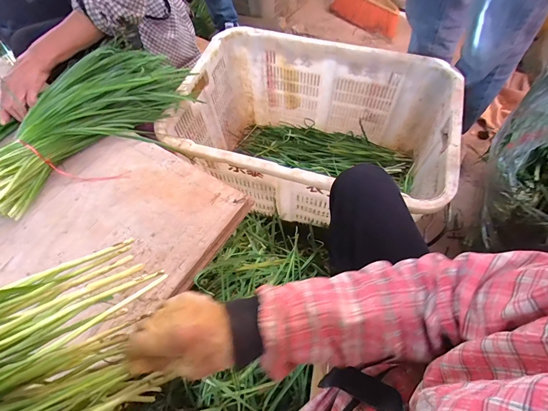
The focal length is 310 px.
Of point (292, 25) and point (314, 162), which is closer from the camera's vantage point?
point (314, 162)

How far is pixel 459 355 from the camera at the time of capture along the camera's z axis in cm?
26.8

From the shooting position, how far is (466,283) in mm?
289

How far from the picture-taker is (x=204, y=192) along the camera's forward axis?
568 mm

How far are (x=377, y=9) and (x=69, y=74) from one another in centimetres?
143.3

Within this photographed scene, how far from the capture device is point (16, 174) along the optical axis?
524 mm

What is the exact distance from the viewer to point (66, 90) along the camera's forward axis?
0.62m

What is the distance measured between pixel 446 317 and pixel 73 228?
584 millimetres

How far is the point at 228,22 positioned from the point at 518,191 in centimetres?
126.8

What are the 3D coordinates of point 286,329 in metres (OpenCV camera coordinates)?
(0.012, 0.122, 0.302)

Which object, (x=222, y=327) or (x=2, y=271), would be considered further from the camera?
(x=2, y=271)

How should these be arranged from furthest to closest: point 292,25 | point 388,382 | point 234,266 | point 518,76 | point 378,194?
point 292,25, point 518,76, point 234,266, point 378,194, point 388,382

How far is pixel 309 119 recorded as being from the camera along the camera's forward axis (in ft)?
3.50

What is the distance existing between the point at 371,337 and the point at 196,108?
0.73m

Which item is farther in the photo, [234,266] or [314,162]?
[314,162]

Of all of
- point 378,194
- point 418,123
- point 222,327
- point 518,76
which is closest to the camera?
point 222,327

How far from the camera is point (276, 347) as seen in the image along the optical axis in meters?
0.29

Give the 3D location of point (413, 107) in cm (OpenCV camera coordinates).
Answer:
(39.7, -27.9, 87.1)

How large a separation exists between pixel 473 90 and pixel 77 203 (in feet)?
3.17

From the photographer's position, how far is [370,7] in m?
1.53

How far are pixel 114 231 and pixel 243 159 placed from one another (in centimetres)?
28.2

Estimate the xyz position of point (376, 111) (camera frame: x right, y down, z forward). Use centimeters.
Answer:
(32.0, -29.4, 95.9)

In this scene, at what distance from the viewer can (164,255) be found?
511 mm
